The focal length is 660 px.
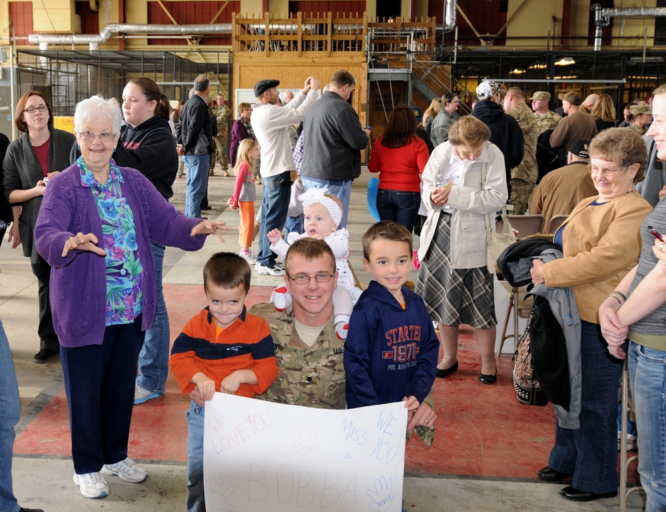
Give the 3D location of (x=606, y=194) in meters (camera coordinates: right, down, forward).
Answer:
(1.17, -0.26, 2.83)

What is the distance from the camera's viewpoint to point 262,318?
2674 millimetres

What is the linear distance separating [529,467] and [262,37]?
58.8 feet

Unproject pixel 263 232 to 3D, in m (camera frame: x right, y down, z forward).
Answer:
(-0.76, -0.25, 7.22)

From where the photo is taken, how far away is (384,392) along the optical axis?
2.60m

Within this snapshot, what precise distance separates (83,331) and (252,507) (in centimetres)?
102

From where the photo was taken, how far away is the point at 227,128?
1669 cm

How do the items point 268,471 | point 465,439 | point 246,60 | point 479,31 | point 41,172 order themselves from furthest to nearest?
1. point 479,31
2. point 246,60
3. point 41,172
4. point 465,439
5. point 268,471

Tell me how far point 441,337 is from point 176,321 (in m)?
2.26

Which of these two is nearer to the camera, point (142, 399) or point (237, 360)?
point (237, 360)

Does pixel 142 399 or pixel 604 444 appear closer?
pixel 604 444

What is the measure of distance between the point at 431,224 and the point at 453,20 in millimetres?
20670

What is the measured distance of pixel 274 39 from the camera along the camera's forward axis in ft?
63.8

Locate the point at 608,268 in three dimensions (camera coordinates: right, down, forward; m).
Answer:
(1.15, 0.05, 2.77)

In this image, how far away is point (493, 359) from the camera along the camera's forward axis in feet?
14.8

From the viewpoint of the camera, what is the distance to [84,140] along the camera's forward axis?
106 inches

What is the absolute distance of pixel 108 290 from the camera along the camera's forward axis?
2805mm

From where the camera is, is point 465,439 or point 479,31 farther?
point 479,31

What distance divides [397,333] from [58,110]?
18.6 metres

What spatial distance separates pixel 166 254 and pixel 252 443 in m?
6.04

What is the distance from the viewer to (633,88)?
63.9 feet

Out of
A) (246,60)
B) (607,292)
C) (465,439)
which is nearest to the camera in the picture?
(607,292)

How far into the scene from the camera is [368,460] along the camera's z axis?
2.25 meters
